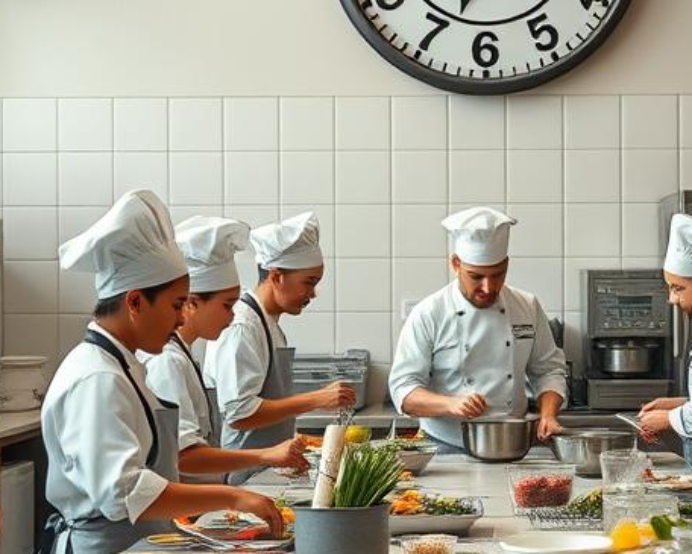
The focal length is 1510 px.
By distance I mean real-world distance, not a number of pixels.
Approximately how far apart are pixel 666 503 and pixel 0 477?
3.10 metres

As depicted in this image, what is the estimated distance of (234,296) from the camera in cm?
433

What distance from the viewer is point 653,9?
6.01 m

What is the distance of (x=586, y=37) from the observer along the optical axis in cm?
599

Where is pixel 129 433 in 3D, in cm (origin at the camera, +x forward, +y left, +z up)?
(307, 43, -31)

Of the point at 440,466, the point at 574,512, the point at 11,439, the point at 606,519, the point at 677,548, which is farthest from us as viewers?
the point at 11,439

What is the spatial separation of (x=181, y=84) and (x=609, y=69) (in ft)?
5.72

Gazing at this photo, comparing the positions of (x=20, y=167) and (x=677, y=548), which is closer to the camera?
(x=677, y=548)

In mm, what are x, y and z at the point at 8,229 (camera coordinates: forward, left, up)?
(6327, 1377, 196)

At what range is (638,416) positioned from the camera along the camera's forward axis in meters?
5.42

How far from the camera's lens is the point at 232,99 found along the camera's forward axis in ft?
20.3

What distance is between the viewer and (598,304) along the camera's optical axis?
19.0 ft

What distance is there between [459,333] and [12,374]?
1.77 metres

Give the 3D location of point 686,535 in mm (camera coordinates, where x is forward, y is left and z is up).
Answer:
(2347, -530, -402)

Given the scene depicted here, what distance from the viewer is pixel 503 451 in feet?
14.4

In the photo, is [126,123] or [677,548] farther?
[126,123]

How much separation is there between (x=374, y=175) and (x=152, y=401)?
3.02 metres

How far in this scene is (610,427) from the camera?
546 cm

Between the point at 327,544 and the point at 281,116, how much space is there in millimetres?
3533

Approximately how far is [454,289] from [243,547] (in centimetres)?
225

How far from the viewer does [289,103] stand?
6164 millimetres

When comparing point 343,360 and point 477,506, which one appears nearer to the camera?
point 477,506

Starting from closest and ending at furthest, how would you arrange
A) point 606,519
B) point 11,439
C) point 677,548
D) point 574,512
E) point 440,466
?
1. point 677,548
2. point 606,519
3. point 574,512
4. point 440,466
5. point 11,439
